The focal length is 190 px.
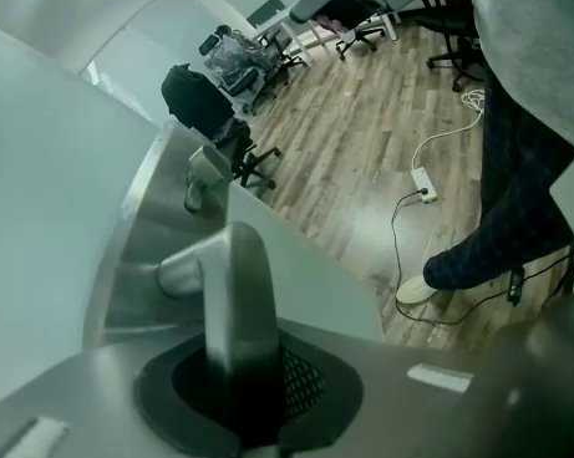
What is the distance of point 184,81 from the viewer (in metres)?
0.963

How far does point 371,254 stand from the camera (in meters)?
0.930

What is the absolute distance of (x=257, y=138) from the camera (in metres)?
2.010

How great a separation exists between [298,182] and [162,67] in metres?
2.589

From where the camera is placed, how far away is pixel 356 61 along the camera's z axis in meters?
1.535

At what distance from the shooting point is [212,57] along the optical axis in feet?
6.020

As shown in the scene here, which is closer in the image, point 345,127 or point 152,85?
point 345,127

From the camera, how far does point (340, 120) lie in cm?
137.5

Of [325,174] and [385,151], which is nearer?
[385,151]

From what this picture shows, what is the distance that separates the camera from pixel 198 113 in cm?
119.8

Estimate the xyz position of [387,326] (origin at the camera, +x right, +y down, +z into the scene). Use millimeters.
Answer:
(459, 426, 767)

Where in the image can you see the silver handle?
(232, 283)

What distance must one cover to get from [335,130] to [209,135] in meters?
1.037

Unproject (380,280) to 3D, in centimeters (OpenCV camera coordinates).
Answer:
(44.5, 24.1, 86.3)

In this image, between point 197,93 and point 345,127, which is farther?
point 345,127

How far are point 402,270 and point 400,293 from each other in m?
0.101

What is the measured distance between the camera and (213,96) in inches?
43.69

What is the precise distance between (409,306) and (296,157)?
1268mm
